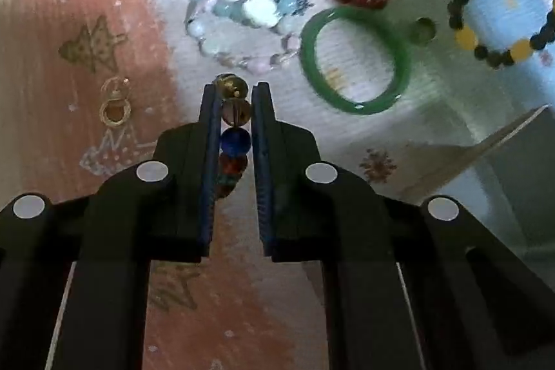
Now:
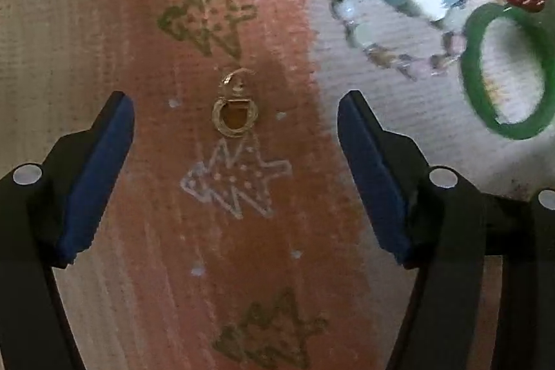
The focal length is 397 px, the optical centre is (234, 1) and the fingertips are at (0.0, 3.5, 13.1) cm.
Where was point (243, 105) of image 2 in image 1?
[119, 104]
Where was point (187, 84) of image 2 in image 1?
[81, 93]
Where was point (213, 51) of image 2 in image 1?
[98, 69]
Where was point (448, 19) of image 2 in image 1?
[282, 25]
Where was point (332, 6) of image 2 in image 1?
[186, 28]
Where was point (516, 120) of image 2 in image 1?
[366, 99]
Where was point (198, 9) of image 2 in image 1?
[86, 41]
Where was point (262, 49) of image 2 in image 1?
[132, 64]
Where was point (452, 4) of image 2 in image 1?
[287, 12]
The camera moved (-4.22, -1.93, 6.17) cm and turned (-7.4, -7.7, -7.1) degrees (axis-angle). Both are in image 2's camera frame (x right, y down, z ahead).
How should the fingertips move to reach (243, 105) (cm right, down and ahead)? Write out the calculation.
In image 1: (119, 104)
Lens distortion: too large to triangulate
Estimated depth ≈ 15.7 cm
Right of the camera = (x - centre x) * depth / focal length = (243 - 234) * 15.7 / 397 = 0.4 cm
Down from the camera = (y - centre y) * depth / focal length = (105 - 1) * 15.7 / 397 = 4.1 cm
Offset = (right, down, depth) - fingertips = (0.4, 4.1, 15.7) - (0.0, 3.5, 13.1) = (0.4, 0.6, 2.6) cm
Between the fingers? no
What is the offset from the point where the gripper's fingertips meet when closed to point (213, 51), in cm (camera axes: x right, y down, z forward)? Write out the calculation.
In image 1: (98, 69)
Lens distortion: too large to triangulate
Estimated depth ≈ 16.6 cm
Right of the camera = (x - centre x) * depth / focal length = (213 - 234) * 16.6 / 397 = -0.9 cm
Down from the camera = (y - centre y) * depth / focal length = (51 - 1) * 16.6 / 397 = 2.1 cm
Offset = (right, down, depth) - fingertips = (-0.9, 2.1, 16.6) - (0.0, 3.5, 13.1) = (-0.9, -1.4, 3.5) cm
Between the fingers? no
